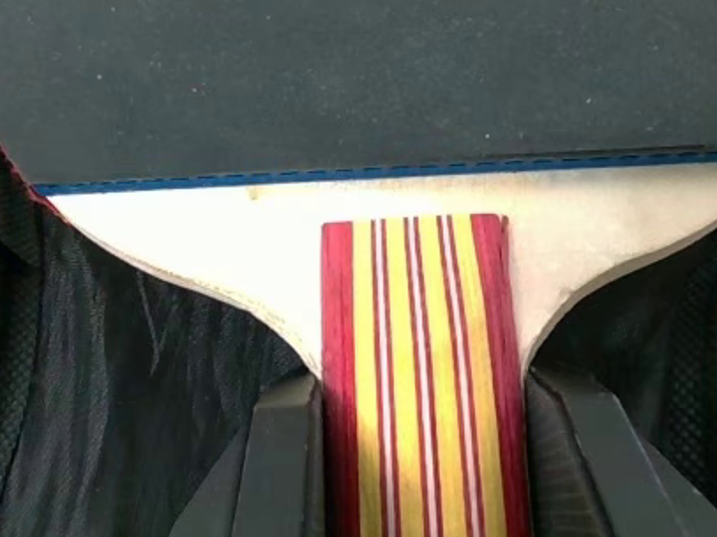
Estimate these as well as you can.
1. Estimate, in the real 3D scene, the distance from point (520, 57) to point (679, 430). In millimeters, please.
65 millimeters
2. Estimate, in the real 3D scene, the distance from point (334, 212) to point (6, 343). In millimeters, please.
64 millimeters
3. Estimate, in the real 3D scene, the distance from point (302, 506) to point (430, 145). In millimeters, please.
61 millimeters
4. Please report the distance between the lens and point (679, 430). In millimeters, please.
113 millimeters
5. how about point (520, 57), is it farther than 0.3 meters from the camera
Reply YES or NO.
NO
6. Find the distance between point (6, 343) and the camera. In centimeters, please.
12.0 centimeters
